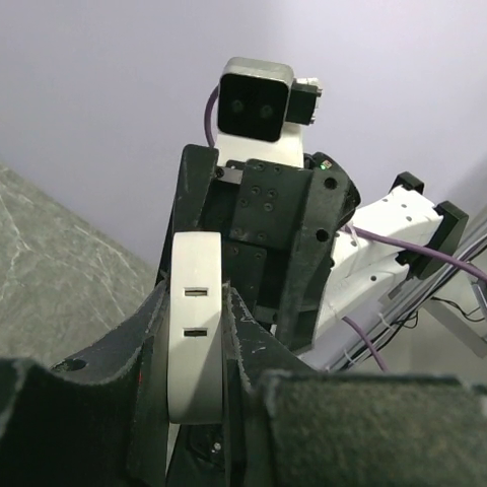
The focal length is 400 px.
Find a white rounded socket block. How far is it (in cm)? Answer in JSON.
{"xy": [201, 263], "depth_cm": 13.0}
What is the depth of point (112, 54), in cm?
69.8
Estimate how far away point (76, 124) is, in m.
0.746
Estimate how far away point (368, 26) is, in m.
0.636
